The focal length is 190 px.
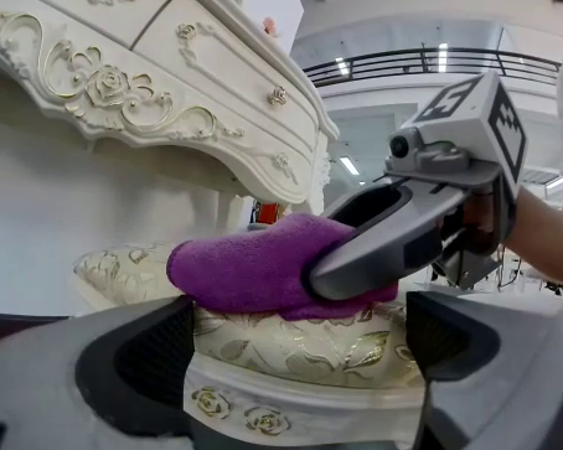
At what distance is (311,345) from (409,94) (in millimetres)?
3064

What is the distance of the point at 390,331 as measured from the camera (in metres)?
0.090

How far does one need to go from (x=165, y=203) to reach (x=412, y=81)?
3114 millimetres

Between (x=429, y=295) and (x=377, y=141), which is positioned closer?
(x=429, y=295)

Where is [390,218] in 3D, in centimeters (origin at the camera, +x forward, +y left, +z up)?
(11.0, -7.0, 0.3)

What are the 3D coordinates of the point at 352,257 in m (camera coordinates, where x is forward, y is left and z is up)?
(0.105, -0.042, -0.020)

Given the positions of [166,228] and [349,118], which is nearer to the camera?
[166,228]

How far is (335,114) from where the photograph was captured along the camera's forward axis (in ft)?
8.655

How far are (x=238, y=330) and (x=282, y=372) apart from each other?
0.031 m

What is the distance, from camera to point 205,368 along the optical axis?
8.8cm

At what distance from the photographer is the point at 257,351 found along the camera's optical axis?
0.285 ft

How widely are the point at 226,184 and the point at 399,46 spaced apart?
456.0 cm

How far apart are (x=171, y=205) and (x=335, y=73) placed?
3773 millimetres

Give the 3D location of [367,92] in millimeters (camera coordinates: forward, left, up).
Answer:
(2208, -1250, 1976)

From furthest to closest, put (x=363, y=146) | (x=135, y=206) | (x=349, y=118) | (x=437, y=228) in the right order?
(x=363, y=146), (x=349, y=118), (x=135, y=206), (x=437, y=228)

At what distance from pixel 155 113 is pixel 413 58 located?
3.816 m

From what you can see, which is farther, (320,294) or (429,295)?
(320,294)

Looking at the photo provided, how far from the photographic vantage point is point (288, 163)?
313 mm

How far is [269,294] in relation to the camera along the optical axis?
0.113m

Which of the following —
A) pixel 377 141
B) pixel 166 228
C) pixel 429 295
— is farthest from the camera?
pixel 377 141

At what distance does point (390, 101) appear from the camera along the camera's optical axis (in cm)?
201.8

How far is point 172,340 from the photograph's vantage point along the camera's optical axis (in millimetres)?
67

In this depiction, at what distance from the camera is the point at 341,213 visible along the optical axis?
150 millimetres
